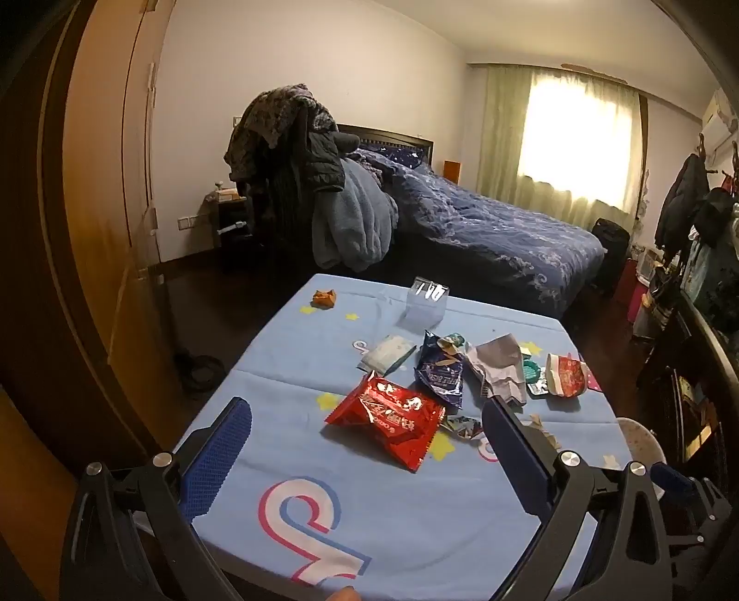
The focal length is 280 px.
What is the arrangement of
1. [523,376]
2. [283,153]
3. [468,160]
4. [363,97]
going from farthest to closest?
[468,160]
[363,97]
[283,153]
[523,376]

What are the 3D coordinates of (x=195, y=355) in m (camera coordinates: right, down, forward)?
(-0.773, 0.171, 1.123)

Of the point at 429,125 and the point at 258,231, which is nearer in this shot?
the point at 258,231

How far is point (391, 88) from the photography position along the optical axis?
2.176m

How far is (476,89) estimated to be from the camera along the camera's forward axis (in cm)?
261.4

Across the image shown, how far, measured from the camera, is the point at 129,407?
7.99 inches

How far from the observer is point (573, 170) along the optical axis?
220.6 cm

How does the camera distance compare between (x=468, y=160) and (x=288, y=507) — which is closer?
(x=288, y=507)

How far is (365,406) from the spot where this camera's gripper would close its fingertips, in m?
0.155

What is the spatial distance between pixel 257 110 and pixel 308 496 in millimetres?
1054

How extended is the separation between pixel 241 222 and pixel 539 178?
3.193m

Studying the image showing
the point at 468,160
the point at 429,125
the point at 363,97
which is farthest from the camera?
the point at 468,160

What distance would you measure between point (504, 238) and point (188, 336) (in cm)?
146.5

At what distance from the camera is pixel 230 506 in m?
0.193

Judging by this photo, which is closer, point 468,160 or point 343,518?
point 343,518

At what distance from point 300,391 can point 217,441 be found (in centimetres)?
25.8

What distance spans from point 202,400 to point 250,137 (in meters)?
0.980

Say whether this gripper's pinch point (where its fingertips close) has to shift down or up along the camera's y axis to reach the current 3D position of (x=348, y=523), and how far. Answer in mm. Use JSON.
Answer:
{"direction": "down", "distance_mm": 142}

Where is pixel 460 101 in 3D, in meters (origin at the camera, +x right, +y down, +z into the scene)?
(1.258, -2.822, 2.744)

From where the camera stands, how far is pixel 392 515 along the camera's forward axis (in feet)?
0.677

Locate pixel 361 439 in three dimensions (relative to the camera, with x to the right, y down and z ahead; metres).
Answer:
(-0.003, 0.127, 0.278)

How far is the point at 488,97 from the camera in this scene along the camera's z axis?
2572 millimetres

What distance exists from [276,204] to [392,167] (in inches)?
18.69

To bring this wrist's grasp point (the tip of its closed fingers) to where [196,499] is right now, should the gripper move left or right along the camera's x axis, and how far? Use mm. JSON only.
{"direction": "left", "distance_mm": 47}

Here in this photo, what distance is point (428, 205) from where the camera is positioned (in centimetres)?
96.6

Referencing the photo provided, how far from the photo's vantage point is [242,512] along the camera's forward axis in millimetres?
191

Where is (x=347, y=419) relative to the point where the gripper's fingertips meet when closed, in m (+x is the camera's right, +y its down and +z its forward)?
(-0.017, 0.068, 0.146)
